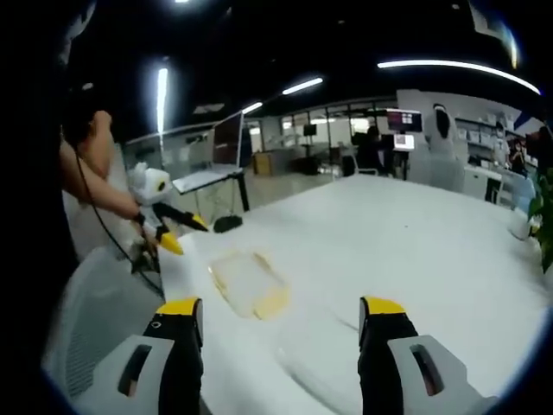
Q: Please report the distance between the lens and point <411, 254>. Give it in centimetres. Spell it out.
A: thirty-two centimetres
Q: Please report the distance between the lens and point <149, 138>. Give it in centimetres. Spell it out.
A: three hundred eighty-two centimetres
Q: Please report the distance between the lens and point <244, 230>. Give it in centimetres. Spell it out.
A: fifty-four centimetres
